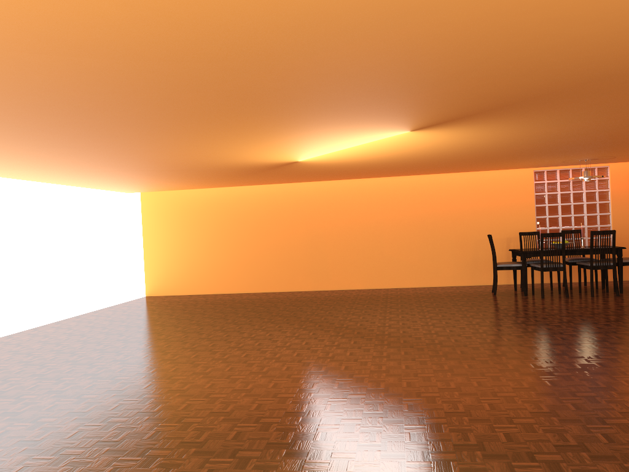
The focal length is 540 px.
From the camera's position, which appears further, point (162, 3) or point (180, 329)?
point (180, 329)

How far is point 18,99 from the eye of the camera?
278 cm

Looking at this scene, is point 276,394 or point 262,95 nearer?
point 262,95

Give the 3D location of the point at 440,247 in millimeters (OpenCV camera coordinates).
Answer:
(1952, 177, 8464)

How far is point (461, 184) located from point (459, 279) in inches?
57.9

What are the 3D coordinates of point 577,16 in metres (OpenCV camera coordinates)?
(0.97, -0.81, 2.02)

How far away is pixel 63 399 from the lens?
11.1 ft

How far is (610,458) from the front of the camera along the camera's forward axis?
2.19 m

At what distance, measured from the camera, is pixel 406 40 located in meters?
2.18

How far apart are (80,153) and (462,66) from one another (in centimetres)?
336

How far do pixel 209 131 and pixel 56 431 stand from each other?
2143 millimetres

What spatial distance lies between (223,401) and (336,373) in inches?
33.4

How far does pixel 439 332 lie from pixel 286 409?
2.29 m

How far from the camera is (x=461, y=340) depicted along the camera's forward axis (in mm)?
4536

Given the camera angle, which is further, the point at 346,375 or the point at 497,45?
the point at 346,375

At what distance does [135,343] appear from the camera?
5.07 meters

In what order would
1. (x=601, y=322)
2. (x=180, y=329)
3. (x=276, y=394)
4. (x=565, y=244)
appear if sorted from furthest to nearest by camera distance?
(x=565, y=244), (x=180, y=329), (x=601, y=322), (x=276, y=394)

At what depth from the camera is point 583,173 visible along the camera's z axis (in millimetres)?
7085

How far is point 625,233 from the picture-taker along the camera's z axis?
8.08m

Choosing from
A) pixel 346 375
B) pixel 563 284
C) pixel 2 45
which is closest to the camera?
pixel 2 45

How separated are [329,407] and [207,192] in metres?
6.51

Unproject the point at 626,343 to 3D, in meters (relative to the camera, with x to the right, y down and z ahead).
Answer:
(2.36, 0.81, 4.12)

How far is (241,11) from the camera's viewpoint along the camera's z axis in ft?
5.96
